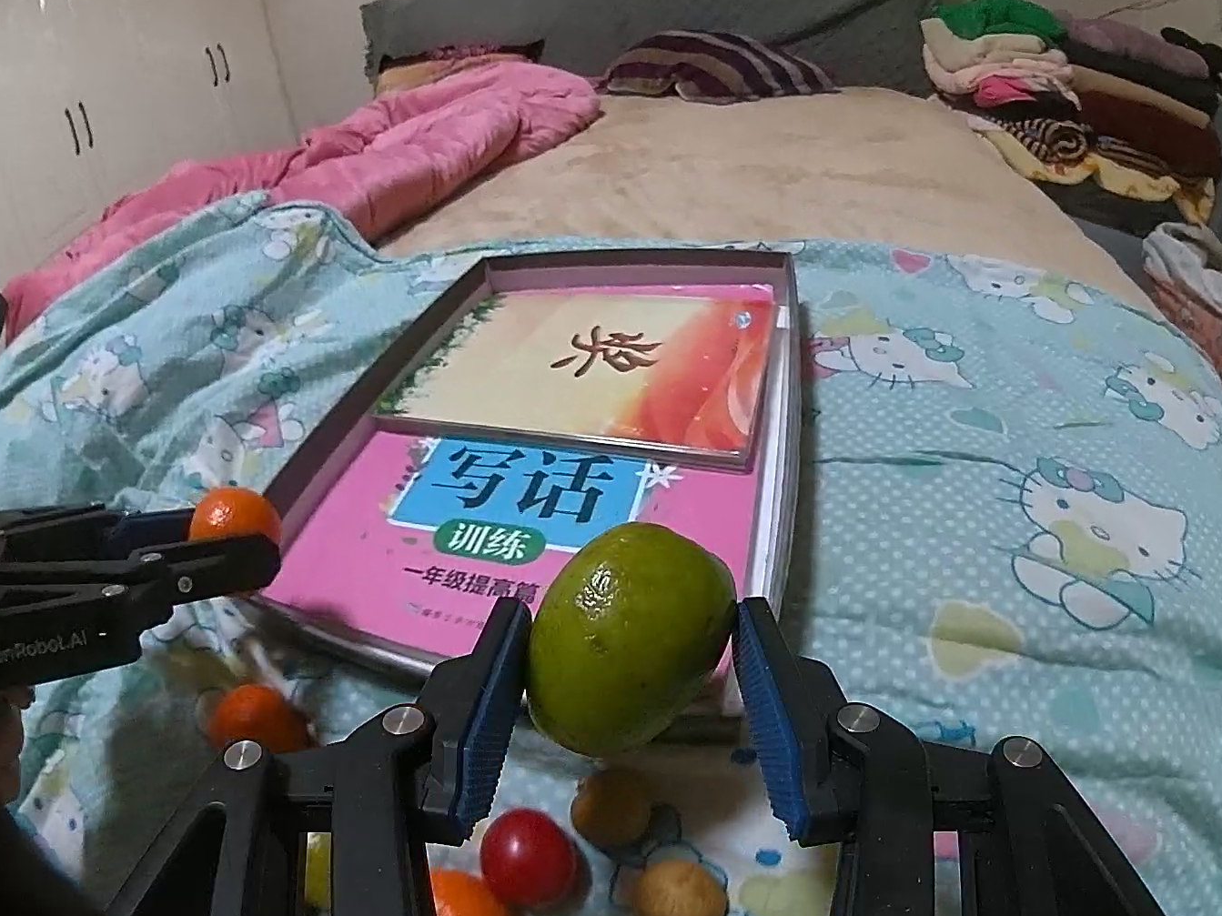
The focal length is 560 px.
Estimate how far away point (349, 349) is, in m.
0.338
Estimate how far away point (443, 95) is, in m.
1.099
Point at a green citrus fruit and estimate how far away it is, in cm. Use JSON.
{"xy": [630, 637], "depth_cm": 10.2}
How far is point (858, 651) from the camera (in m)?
0.170
